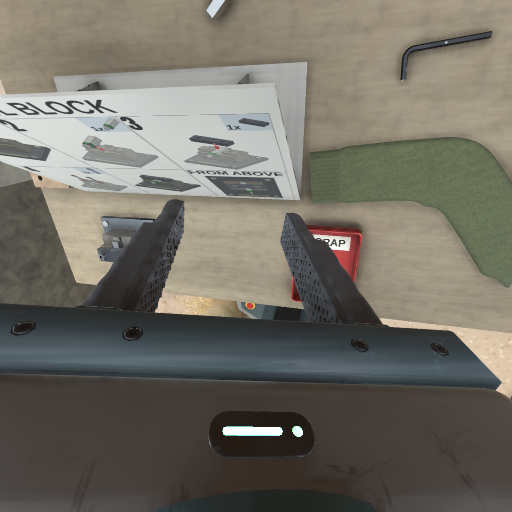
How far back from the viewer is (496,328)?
0.508 m

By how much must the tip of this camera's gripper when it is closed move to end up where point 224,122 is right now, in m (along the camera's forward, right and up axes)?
(0.030, -0.011, 0.086)

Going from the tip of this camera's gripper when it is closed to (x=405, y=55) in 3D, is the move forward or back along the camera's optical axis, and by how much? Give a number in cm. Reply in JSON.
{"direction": "forward", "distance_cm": 15.6}

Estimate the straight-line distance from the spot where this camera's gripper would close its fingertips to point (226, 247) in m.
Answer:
0.354

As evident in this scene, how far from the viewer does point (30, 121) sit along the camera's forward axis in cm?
26.9

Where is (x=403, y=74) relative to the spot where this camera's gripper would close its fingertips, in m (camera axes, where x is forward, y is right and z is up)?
(0.165, 0.207, 0.211)

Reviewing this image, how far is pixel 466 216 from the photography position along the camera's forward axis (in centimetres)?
43.3

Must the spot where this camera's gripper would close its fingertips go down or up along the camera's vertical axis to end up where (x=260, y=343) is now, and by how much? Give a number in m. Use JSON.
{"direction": "down", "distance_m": 0.046}

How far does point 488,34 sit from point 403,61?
91 millimetres

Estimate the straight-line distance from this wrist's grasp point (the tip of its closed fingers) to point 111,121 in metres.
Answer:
0.155

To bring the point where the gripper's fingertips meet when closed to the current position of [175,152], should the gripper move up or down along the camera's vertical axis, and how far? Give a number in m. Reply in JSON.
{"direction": "up", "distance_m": 0.089}

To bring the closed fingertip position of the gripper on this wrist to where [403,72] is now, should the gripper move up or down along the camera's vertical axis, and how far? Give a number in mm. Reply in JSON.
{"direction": "up", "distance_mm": 213}

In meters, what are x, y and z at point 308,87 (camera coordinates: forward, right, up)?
(0.407, 0.075, 0.239)

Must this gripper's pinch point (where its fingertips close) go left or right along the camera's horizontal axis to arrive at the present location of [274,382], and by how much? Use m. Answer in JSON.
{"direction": "right", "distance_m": 0.020}

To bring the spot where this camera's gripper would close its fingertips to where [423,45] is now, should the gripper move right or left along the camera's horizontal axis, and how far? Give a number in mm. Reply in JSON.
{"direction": "right", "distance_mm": 223}

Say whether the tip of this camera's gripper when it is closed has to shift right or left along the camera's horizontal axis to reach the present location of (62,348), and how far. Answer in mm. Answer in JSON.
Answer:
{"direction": "left", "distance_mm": 27}

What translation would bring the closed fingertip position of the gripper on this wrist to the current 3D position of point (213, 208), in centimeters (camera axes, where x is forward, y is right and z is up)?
(32.0, -6.3, 6.3)

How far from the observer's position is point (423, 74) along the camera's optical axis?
0.372 meters
